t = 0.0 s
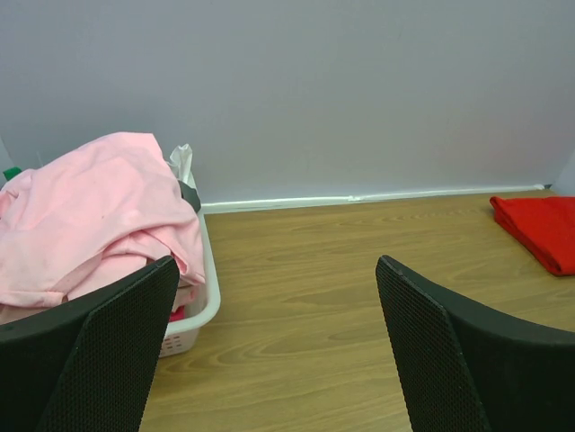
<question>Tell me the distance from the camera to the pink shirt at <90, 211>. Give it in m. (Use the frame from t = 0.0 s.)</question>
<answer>0.37 meters</answer>
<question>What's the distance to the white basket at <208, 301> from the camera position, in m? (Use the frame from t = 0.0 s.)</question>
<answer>0.39 meters</answer>
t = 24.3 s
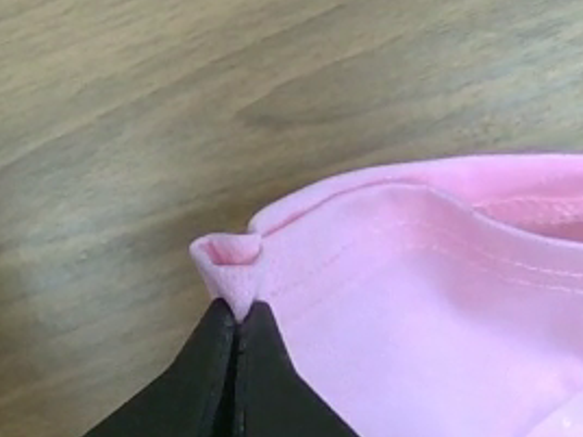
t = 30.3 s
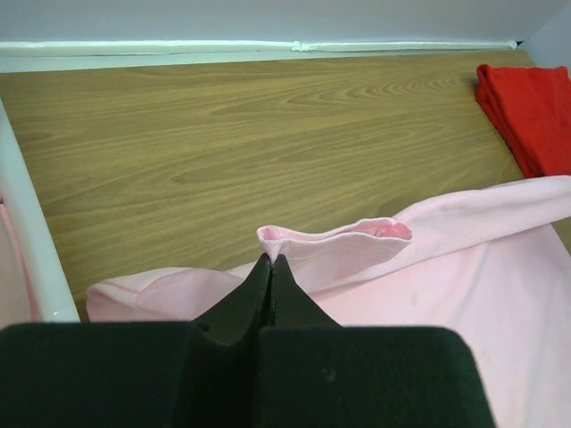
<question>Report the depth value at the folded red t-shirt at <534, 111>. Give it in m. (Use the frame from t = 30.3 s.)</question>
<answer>0.56 meters</answer>
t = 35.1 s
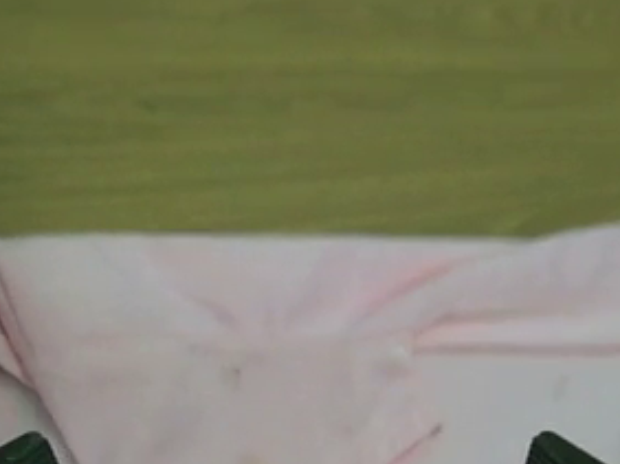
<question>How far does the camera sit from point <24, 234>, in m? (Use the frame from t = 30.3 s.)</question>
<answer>0.18 meters</answer>
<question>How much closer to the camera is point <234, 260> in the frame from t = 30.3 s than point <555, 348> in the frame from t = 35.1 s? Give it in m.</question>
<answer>0.14 meters</answer>
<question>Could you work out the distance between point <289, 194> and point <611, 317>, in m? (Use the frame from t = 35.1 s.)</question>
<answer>0.19 meters</answer>
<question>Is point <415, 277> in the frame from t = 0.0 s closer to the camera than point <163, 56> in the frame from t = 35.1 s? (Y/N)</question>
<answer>Y</answer>
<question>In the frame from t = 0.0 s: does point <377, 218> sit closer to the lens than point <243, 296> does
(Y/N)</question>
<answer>N</answer>
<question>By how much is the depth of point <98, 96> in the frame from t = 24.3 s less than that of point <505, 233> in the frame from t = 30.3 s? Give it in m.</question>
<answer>0.19 meters</answer>
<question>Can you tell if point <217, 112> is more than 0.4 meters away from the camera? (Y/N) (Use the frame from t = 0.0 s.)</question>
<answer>Y</answer>
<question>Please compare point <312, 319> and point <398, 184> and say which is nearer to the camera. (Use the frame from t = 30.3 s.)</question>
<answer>point <312, 319></answer>
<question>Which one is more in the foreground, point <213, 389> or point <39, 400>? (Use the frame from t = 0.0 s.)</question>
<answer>point <39, 400></answer>
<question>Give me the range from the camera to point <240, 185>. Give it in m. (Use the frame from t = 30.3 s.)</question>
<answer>0.35 meters</answer>
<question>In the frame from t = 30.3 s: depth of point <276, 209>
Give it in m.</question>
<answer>0.36 meters</answer>
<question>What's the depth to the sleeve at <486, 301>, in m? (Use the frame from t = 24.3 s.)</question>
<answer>0.23 meters</answer>
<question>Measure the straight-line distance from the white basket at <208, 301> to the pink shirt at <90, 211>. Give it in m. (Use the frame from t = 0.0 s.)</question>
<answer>0.16 meters</answer>
